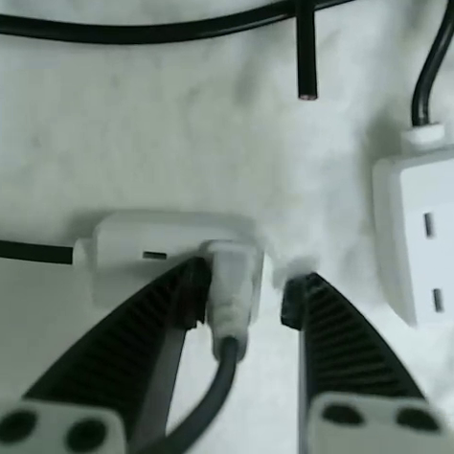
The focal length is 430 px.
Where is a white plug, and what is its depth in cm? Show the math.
Pixel: (438, 214)
Endpoints: (425, 127), (450, 319)
Apparent size = sqrt((450 - 425)^2 + (319 - 127)^2) = 194 px
Real size: about 4.9 cm
Distance = focal length * real size / apparent size = 430 * 4.9 / 194 = 10.9 cm
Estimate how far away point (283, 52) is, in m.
0.105
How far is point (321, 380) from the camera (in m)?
0.088
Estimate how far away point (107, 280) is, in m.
0.121
